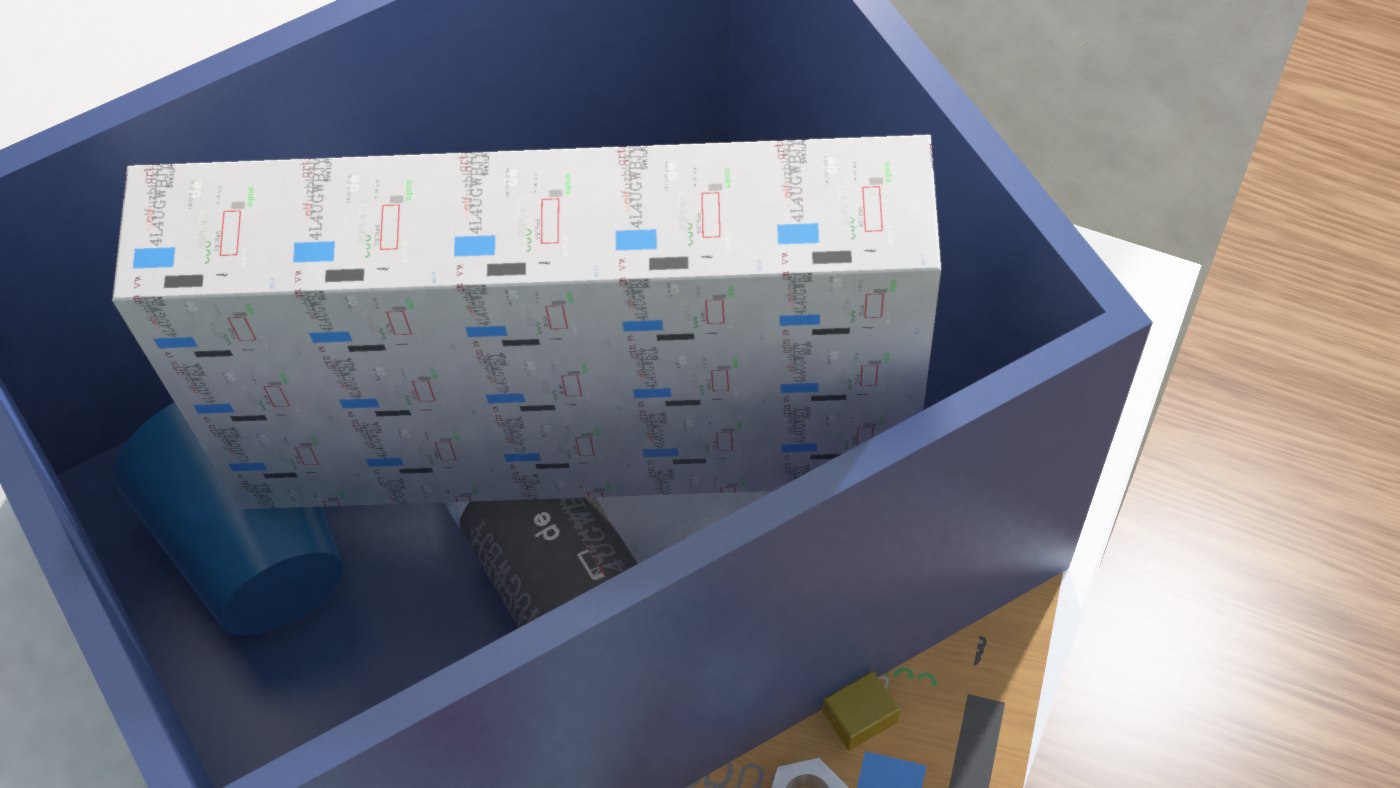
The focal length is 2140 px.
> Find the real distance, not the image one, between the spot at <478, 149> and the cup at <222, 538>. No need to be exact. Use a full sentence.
Between the spot at <478, 149> and the cup at <222, 538>, the distance is 218 mm.
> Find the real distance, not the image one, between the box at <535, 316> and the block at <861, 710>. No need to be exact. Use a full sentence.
Between the box at <535, 316> and the block at <861, 710>, the distance is 275 mm.
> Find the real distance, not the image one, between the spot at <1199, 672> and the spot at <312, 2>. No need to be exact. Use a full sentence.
Between the spot at <1199, 672> and the spot at <312, 2>, the distance is 1025 mm.
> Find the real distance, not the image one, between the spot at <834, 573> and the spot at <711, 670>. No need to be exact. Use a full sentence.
Between the spot at <834, 573> and the spot at <711, 670>, the distance is 63 mm.
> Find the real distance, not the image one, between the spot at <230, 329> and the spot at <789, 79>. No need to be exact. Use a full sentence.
Between the spot at <230, 329> and the spot at <789, 79>, the distance is 327 mm.
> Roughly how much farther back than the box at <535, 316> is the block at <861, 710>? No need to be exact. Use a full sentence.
Subtracting the depth of the box at <535, 316> from that of the block at <861, 710> gives 175 mm.
